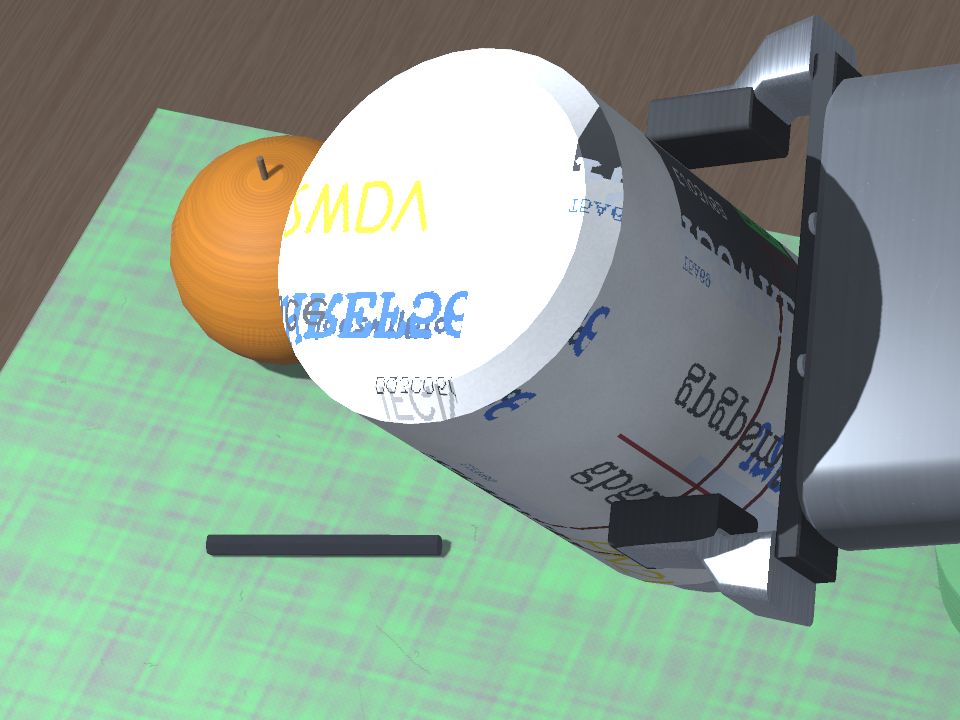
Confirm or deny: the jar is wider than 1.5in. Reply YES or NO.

YES

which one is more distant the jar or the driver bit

driver bit

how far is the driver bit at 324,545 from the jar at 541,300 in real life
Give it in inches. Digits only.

20.7

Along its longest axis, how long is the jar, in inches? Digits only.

5.0

